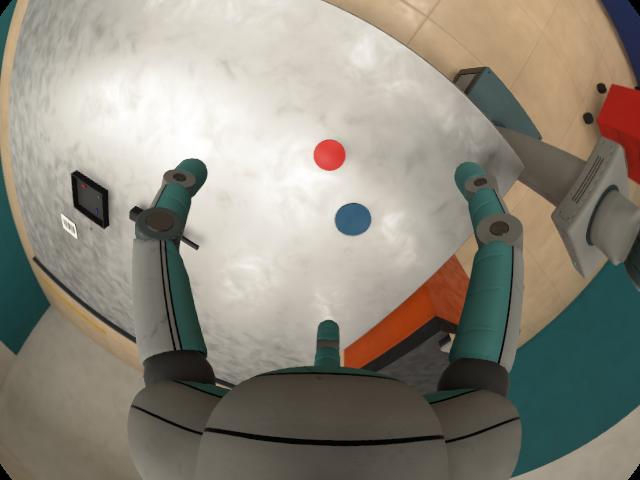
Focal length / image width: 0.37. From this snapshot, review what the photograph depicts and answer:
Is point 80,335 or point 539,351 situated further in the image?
point 80,335

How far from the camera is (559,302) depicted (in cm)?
177.0

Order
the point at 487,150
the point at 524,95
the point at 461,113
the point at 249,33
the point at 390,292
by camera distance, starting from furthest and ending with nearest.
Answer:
1. the point at 524,95
2. the point at 390,292
3. the point at 487,150
4. the point at 461,113
5. the point at 249,33

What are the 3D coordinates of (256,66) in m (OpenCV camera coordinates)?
(-0.101, -0.276, 0.294)

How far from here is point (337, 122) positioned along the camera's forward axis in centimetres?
34.5

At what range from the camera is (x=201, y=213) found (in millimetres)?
451

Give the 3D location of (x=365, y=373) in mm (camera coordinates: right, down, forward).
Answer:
(7, 21, 33)

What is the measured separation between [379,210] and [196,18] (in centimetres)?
49.6

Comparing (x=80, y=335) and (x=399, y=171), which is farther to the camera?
(x=80, y=335)

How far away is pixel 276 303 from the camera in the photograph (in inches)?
23.23

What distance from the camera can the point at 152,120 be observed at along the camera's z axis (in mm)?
337

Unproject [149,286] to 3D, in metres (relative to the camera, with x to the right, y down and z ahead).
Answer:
(-0.055, 0.015, 0.061)

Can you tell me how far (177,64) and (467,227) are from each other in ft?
2.143

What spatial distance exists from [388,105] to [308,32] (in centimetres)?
17.4

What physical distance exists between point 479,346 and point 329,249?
43.4cm

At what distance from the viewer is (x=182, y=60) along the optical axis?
27.7 cm

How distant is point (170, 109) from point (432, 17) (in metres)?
1.226

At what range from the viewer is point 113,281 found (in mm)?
623

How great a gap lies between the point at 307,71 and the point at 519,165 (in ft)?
1.459

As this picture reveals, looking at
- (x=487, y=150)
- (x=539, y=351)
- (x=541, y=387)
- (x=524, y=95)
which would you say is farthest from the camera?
(x=539, y=351)

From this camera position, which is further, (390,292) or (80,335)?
(80,335)

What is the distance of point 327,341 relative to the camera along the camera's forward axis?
0.641ft

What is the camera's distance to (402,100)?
315 millimetres
